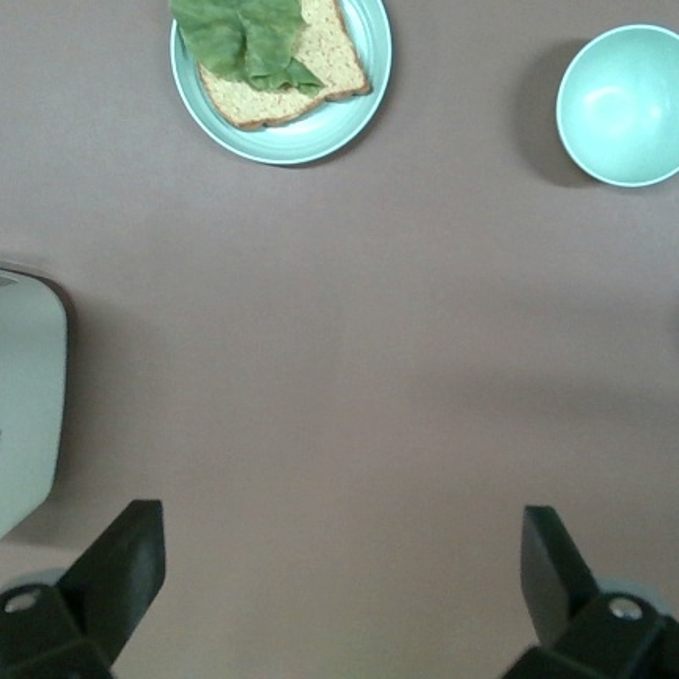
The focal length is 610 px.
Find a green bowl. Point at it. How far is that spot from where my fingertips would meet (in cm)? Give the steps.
Where the fingertips would meet: at (343, 538), depth ≈ 16.4 cm
Green bowl: at (634, 109), depth ≈ 56.2 cm
Forward = object depth − fingertip depth = 56.2 − 16.4 = 39.8 cm
Right of the fingertips ≈ 24.4 cm
Down from the fingertips ≈ -24.7 cm
Total distance = √(forward² + right² + down²) = √(39.8² + 24.4² + (-24.7)²) = 52.8 cm
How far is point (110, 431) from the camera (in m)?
0.629
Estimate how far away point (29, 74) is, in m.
0.575
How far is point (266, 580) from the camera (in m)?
0.652
